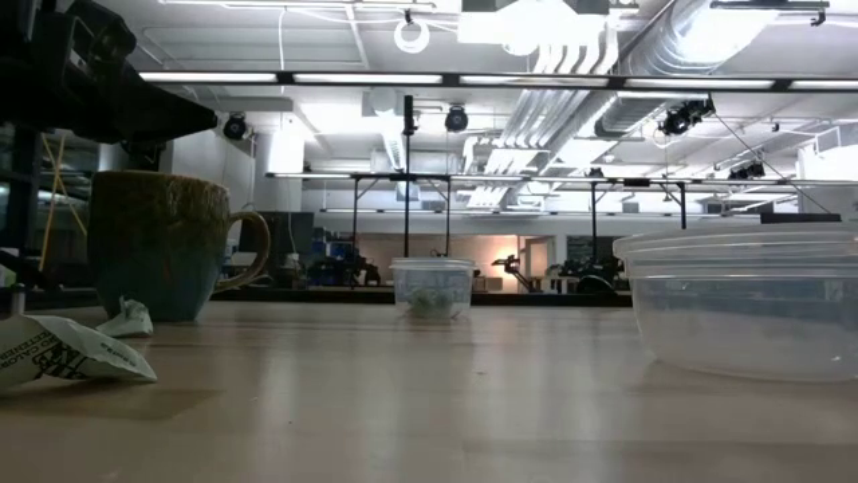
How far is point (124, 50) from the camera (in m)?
0.415
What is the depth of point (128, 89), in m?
0.371
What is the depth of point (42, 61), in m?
0.299
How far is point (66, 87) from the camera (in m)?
0.302
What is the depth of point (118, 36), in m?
0.399
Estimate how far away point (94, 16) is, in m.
0.373
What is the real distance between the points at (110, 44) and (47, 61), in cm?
11.2
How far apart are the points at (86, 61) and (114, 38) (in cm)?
4.7
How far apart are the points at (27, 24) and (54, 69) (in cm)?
13.7
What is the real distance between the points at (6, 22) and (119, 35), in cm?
7.7
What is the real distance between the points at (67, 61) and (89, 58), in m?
0.057
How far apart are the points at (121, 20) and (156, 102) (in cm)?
8.5
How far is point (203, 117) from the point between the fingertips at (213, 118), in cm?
1.6
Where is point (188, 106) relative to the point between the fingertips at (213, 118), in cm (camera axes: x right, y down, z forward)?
-1.2, -0.5, -2.1
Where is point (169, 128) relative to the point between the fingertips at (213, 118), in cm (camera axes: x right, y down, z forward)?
-4.2, 0.9, 0.1
